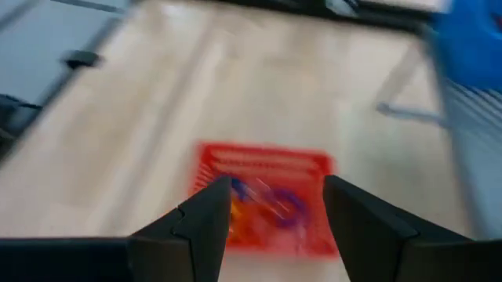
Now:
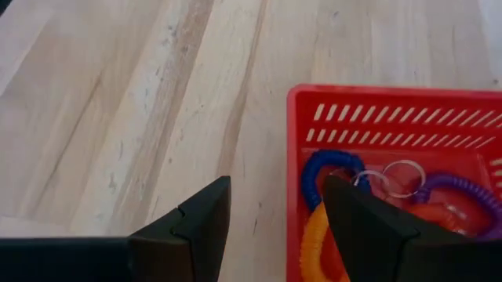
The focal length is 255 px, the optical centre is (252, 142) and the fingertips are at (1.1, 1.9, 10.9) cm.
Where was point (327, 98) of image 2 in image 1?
[222, 149]
